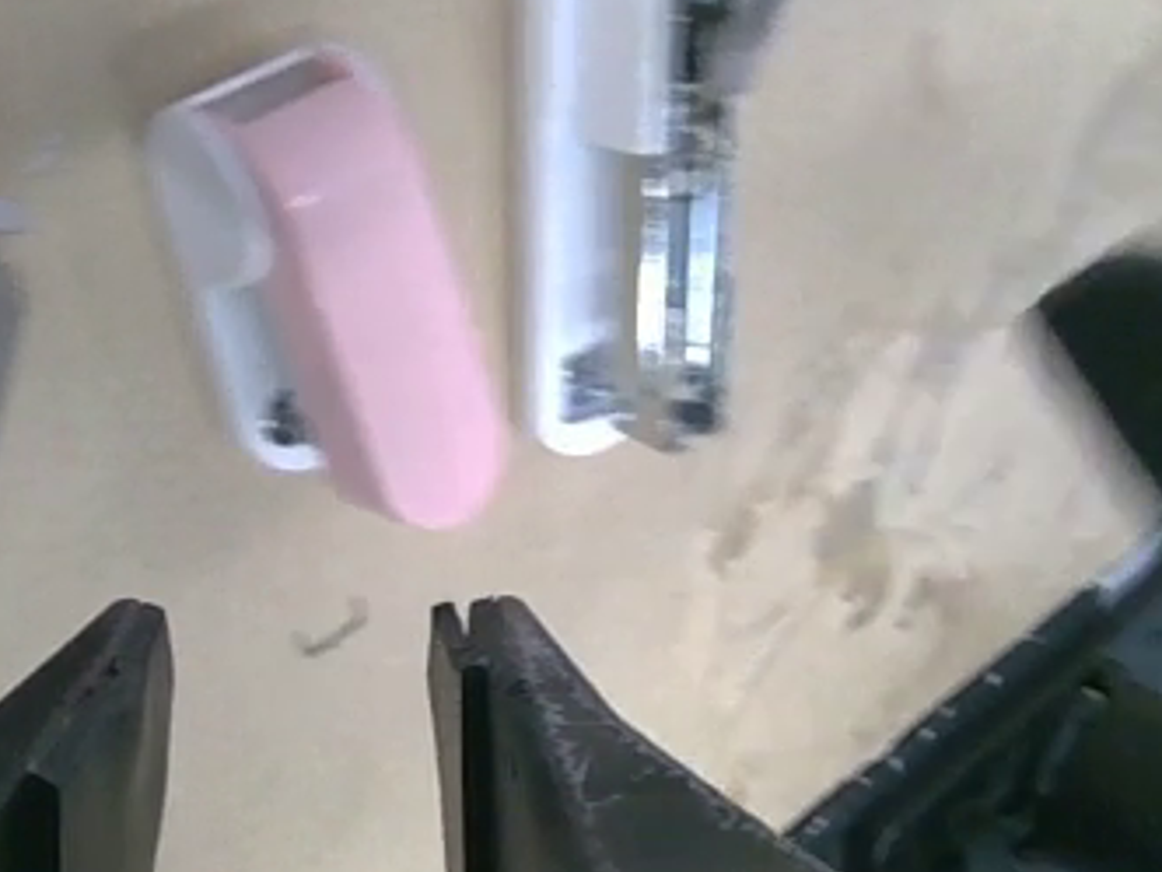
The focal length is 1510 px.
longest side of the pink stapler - 0.063 metres
